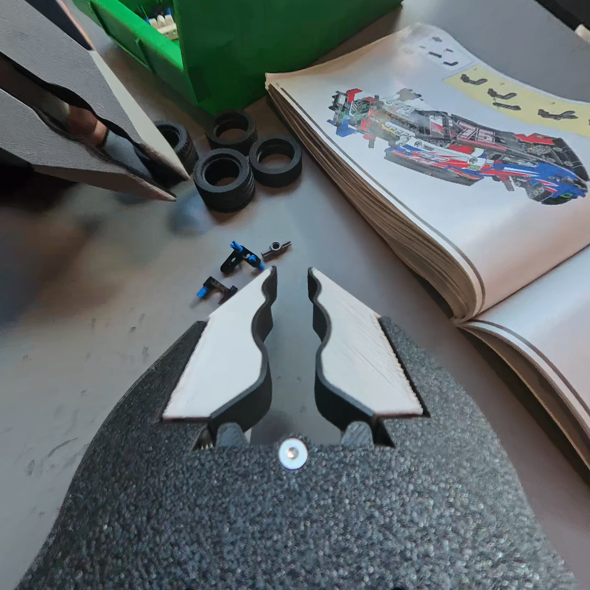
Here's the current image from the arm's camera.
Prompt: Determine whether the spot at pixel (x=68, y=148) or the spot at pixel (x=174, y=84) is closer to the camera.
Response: The spot at pixel (x=68, y=148).

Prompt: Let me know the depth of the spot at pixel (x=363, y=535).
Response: 4.1 cm.

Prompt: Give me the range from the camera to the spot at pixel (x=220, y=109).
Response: 21.6 cm.

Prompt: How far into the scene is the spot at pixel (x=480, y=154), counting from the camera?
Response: 17.2 cm.

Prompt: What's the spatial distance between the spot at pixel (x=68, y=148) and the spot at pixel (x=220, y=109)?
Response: 13.7 cm.

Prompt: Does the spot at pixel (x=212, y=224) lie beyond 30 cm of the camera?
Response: No.

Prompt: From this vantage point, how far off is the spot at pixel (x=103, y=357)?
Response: 16.2 cm.

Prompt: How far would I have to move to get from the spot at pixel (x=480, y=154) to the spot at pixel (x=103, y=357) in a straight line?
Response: 29.0 cm.

